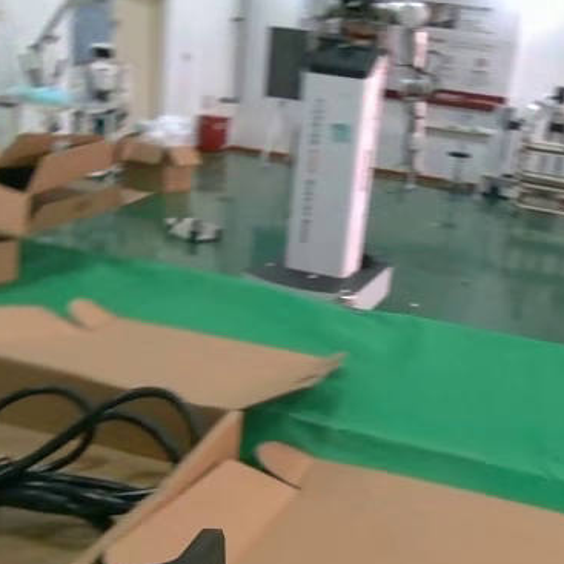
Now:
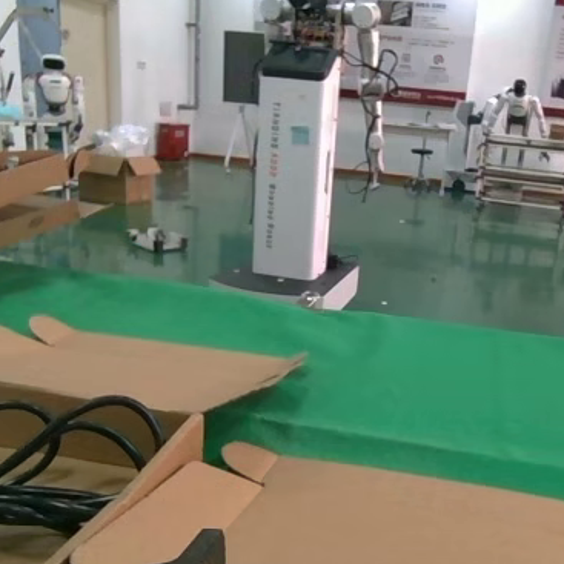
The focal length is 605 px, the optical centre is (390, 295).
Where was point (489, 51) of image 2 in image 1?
[533, 57]
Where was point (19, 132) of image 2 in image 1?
[66, 118]
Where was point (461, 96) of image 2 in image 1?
[502, 100]
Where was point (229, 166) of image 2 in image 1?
[268, 160]
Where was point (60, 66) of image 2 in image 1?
[109, 55]
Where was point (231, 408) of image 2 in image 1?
[268, 406]
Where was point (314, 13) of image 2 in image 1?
[360, 11]
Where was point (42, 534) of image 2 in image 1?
[74, 523]
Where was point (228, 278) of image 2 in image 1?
[262, 272]
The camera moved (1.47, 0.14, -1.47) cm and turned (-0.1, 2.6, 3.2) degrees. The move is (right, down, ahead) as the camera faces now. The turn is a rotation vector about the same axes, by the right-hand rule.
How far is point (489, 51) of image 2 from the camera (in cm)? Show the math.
Match in image 1: (533, 57)
Lens distortion: small
Without the rotation = (533, 57) rotated by (0.1, -2.6, -3.2) degrees = (491, 51)
Shift in x = 491 - 489 = 2 px, too small to triangulate
Estimated depth: about 627.5 cm
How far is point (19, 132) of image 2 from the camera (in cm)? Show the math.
Match in image 1: (66, 118)
Lens distortion: too large to triangulate
Estimated depth: about 443.8 cm
